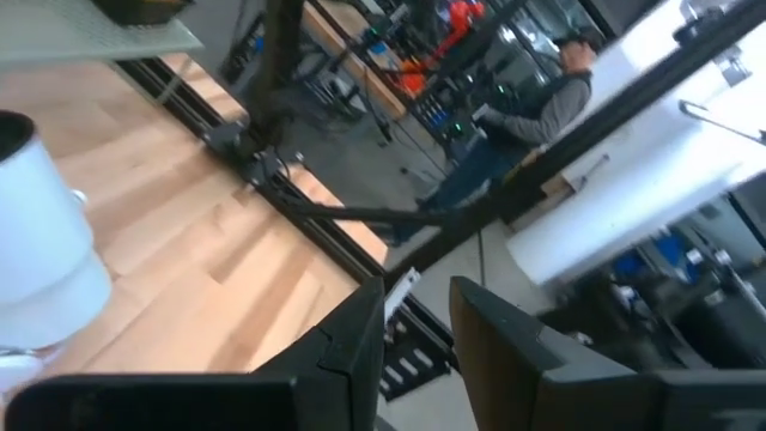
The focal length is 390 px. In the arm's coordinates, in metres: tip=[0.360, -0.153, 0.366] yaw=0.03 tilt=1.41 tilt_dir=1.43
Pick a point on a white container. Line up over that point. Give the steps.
White container: pixel (54, 275)
Where the gripper would land: below the image
Gap right in the image ≈ -0.097 m
Gap up in the image ≈ 0.123 m
Image right, in the arm's axes = (cos(yaw), sin(yaw)) = (cos(0.03), sin(0.03)) = (1.000, 0.030)
Image up, in the arm's axes = (-sin(yaw), cos(yaw)) = (-0.030, 1.000)
Move = gap right × image right + gap up × image up = -0.097 × (1.000, 0.030) + 0.123 × (-0.030, 1.000) = (-0.101, 0.120) m
Target = tip + move = (0.360, -0.153) + (-0.101, 0.120) = (0.259, -0.033) m
Length of the move = √((-0.101)² + 0.120²) = 0.157 m
Lined up before moving (within 0.02 m)? 0.157 ≥ 0.02, so no
